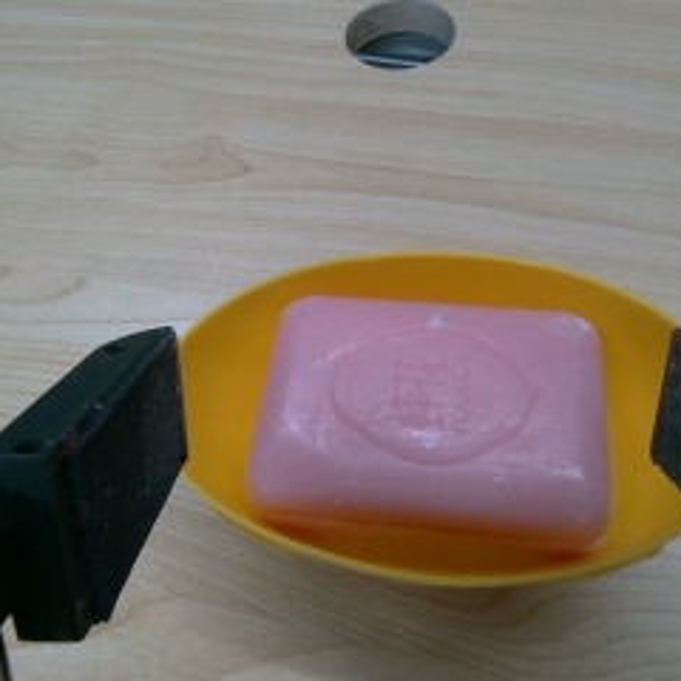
What's the grasp width for the pink soap, in inches?

2.0 inches

From the image, estimate how long the pink soap really is. Report lengths in inches.

2.9 inches

What's the distance from my viewpoint to the yellow dish, in inches?

6.1 inches

If I'm looking through this camera, how far away is the pink soap, in inches?

5.2 inches

